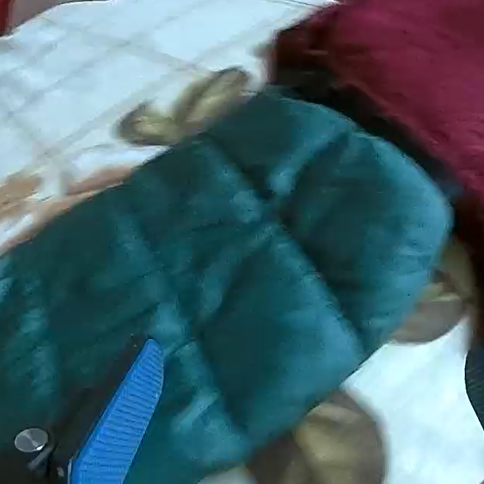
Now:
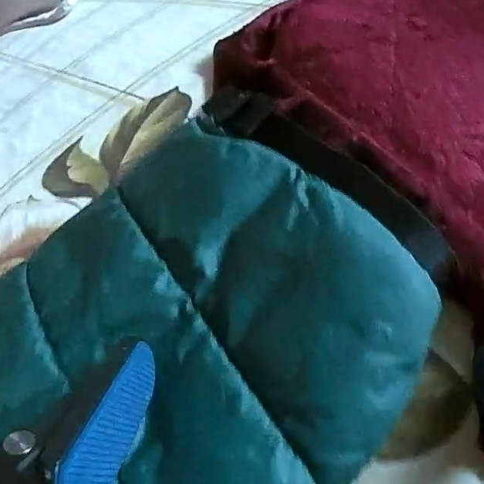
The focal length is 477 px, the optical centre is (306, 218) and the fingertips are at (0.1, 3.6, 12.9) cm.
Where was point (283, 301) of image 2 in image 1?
[339, 210]
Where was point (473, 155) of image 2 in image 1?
[478, 133]
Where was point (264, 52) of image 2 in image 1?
[316, 44]
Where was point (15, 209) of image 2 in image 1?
[86, 153]
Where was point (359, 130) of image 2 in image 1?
[391, 110]
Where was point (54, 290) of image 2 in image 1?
[145, 205]
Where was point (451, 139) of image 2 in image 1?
[462, 121]
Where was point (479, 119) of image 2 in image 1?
out of view
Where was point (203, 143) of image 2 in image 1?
[275, 102]
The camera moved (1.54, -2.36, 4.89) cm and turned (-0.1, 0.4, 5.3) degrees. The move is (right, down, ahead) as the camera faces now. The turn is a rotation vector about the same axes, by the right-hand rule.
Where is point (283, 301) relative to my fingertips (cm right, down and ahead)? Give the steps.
Same point in image 1: (339, 210)
Lens distortion: small
With the camera's turn undone = (339, 210) rotated by (0.1, -0.4, -5.3) degrees = (335, 206)
Disparity in y = 206 - 301 = -95 px
Pixels from centre = 206 - 218 = -12 px
Depth = (focal length · move down - pixels from centre · move ahead) / disparity = (477 · (-2.36) - (-12) · 4.89) / (-95) = (-1125.72 - (-58.68)) / (-95) = -1067.04 / (-95) = 11.2 cm
Right of the camera = (x - centre x) · depth / focal length = (283 - 306) · 11.2 / 477 = -0.5 cm
Down from the camera = (y - centre y) · depth / focal length = (301 - 218) · 11.2 / 477 = 1.9 cm
Offset = (right, down, depth) - fingertips = (-0.5, 1.9, 11.2) - (0.1, 3.6, 12.9) = (-0.6, -1.7, -1.7) cm
Between the fingers? no
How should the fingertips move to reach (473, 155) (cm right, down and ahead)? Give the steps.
Same point in image 1: (478, 133)
Lens distortion: too large to triangulate
Depth by eye ≈ 15.1 cm
Right of the camera ≈ 5.6 cm
Down from the camera ≈ -2.1 cm
Offset = (right, down, depth) - fingertips = (5.6, -2.1, 15.1) - (0.1, 3.6, 12.9) = (5.5, -5.7, 2.2) cm
Between the fingers? no
